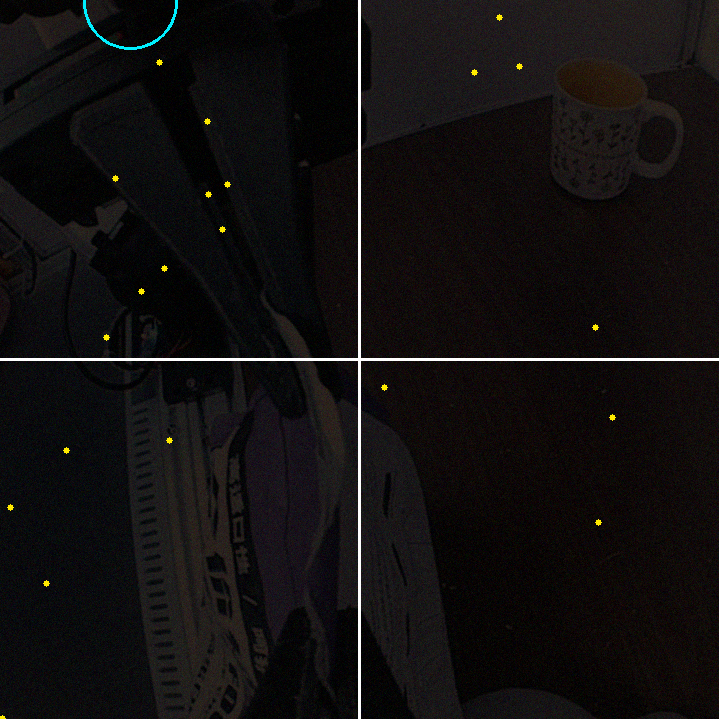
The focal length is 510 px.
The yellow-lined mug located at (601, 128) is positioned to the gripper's right.
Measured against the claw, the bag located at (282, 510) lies left.
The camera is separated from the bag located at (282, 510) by 5 in.
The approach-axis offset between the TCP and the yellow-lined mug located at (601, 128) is 14 in.
